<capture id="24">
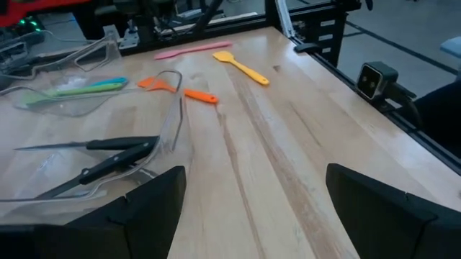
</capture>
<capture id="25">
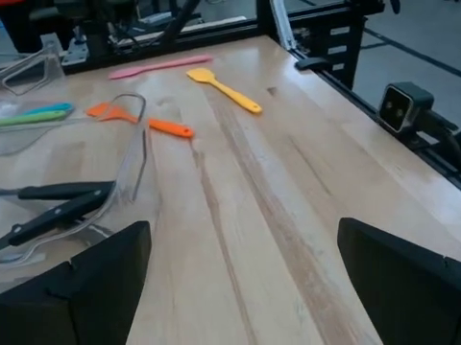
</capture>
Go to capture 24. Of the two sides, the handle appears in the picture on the left.
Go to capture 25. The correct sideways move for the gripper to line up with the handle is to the left.
